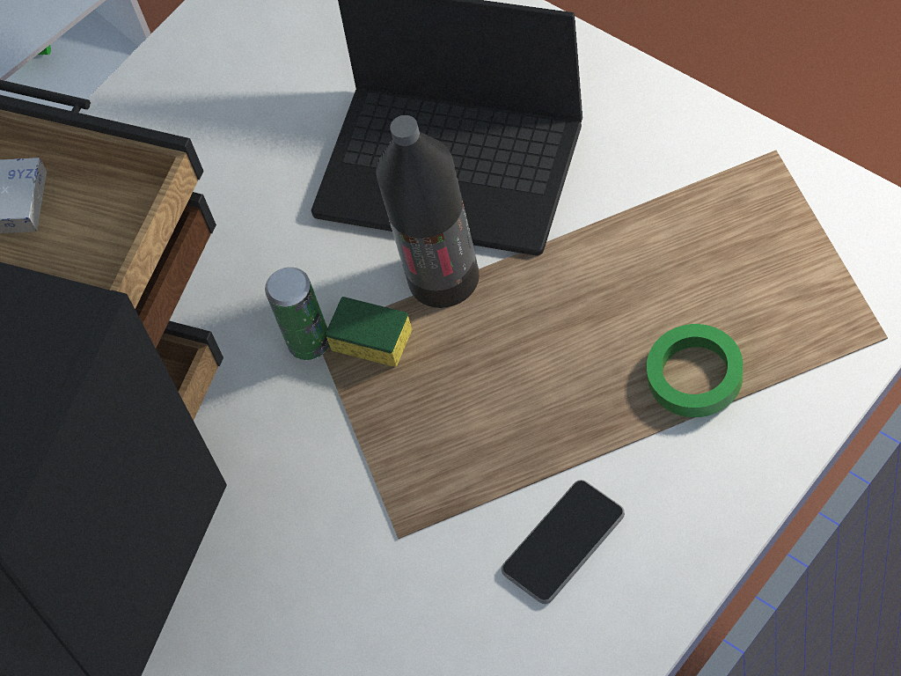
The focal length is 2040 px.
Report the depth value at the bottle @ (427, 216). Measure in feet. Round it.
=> 8 feet
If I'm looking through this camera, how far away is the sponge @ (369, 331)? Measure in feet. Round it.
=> 8 feet
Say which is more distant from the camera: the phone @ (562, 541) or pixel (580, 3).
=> pixel (580, 3)
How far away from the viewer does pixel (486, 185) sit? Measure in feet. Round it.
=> 8 feet
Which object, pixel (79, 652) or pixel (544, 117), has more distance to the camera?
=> pixel (544, 117)
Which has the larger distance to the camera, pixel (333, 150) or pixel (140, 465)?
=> pixel (333, 150)
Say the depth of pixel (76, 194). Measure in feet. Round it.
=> 7 feet
